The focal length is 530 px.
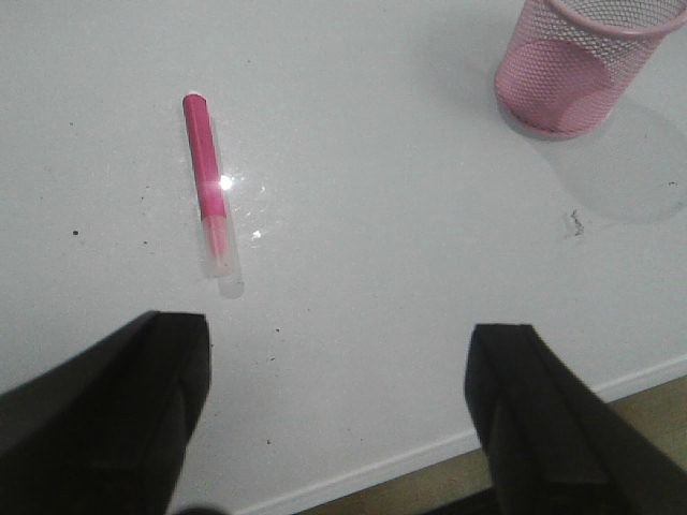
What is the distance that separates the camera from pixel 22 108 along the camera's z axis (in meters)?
0.371

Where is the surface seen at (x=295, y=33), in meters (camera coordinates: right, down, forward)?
(-0.036, -0.150, 0.395)

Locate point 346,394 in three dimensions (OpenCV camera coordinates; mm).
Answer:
(1, 88, 295)

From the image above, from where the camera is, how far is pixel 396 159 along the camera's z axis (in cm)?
35.4

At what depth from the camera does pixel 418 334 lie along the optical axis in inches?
12.16

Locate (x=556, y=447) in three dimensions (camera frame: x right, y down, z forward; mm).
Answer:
(31, 31, 79)

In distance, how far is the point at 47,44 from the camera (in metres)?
0.393

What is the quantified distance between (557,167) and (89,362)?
1.063 ft

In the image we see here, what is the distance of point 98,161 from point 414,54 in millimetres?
233

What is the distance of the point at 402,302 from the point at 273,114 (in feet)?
0.521

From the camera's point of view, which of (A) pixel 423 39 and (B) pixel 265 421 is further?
(A) pixel 423 39

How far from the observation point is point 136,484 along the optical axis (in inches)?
3.05

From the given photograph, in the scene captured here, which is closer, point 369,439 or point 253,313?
point 369,439

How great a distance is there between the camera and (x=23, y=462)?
0.068 metres

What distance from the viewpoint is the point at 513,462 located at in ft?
0.281

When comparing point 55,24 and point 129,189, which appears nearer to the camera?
point 129,189

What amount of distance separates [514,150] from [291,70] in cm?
16.7

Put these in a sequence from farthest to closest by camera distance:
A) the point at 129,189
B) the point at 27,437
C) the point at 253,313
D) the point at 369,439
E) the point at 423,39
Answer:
the point at 423,39 > the point at 129,189 > the point at 253,313 > the point at 369,439 > the point at 27,437

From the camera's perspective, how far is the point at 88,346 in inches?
12.07

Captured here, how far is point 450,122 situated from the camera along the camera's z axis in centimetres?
36.4

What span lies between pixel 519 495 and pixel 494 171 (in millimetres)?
287

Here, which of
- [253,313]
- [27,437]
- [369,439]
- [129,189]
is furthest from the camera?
[129,189]

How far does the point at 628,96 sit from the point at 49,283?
398mm
